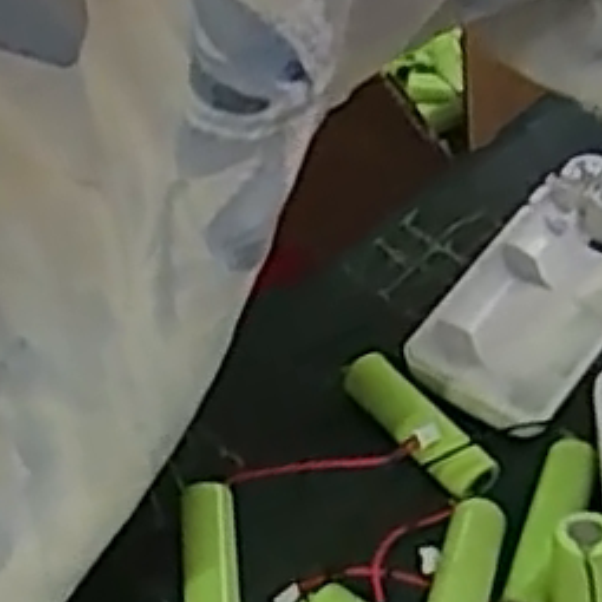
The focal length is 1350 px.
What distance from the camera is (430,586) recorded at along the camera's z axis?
1.074 ft

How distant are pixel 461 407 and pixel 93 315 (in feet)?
0.483

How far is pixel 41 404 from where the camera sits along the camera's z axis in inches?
10.08

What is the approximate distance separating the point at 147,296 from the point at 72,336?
2.4 centimetres

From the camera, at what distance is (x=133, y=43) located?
221 millimetres

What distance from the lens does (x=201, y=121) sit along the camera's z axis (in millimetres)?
204

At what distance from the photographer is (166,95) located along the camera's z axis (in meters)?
0.224

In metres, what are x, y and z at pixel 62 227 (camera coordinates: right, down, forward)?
(-0.043, -0.013, 0.243)

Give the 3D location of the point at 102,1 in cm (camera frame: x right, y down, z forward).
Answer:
(-3.2, -4.8, 21.8)

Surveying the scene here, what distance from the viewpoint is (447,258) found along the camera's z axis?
409mm

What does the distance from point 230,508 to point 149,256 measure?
0.449ft

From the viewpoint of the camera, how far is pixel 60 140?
0.760ft

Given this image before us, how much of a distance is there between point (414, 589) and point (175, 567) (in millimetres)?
63

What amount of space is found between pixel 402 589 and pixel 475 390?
0.211 feet

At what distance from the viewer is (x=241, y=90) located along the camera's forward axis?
198mm

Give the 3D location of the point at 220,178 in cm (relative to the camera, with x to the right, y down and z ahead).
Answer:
(-1.2, -1.9, 20.8)

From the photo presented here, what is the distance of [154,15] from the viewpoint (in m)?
0.218
